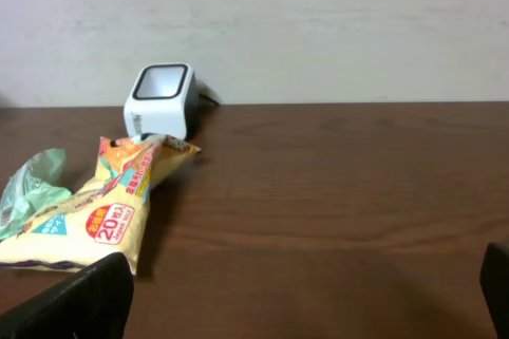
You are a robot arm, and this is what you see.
The approach depth from the fingertips to the small teal packet at pixel <32, 192> is about 8.8 inches.
To reach the small teal packet at pixel <32, 192>, the hand has to go left.
